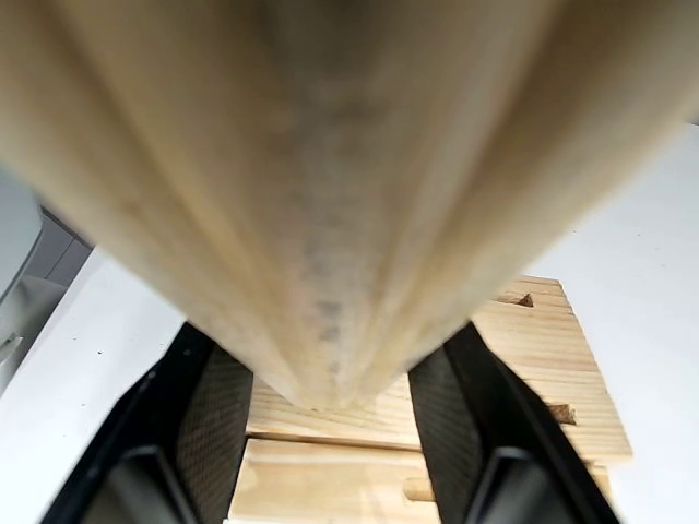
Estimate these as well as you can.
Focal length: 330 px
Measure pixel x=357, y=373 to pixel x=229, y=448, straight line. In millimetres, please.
About 32 millimetres.
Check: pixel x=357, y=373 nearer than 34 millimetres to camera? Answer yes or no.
No.
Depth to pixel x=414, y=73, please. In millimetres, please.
About 40 millimetres.
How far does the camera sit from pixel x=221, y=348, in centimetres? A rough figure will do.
About 7 centimetres.
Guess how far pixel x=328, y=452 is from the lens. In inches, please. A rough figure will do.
About 7 inches.
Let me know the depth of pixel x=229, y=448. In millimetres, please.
About 73 millimetres.
